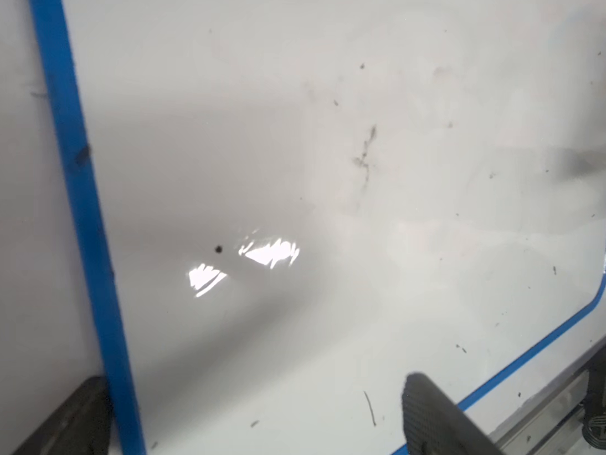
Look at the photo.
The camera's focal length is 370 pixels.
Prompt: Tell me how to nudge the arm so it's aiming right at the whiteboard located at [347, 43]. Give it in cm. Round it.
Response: 3 centimetres to the right, then 7 centimetres up.

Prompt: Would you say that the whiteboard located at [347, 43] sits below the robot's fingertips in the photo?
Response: No.

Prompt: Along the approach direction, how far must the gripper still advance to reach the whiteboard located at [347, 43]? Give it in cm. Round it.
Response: 6 centimetres.

